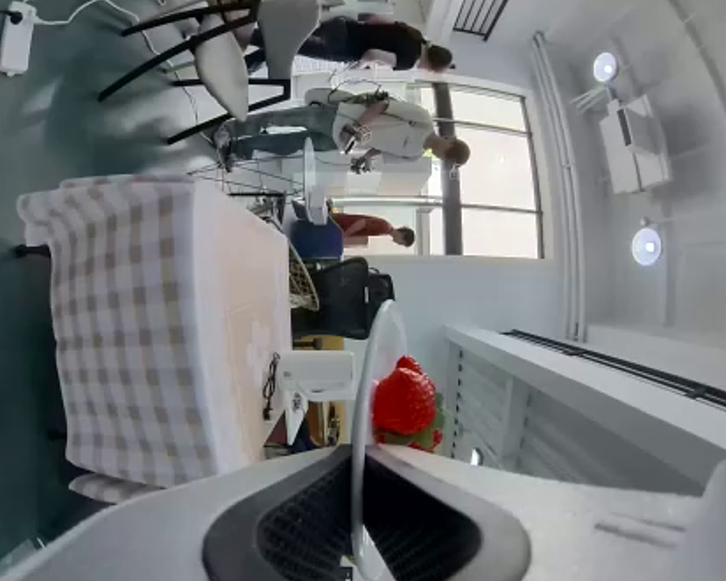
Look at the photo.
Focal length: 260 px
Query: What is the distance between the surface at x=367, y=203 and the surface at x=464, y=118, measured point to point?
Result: 2.59 meters
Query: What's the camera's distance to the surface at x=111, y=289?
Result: 0.37 meters
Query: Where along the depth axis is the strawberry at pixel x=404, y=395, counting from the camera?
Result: 0.12 meters
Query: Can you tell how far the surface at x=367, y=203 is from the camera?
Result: 4.60 meters
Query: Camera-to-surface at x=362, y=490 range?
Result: 0.09 meters
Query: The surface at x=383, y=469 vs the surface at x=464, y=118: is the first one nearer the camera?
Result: Yes
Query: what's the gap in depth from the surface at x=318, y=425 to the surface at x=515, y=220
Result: 1.52 meters
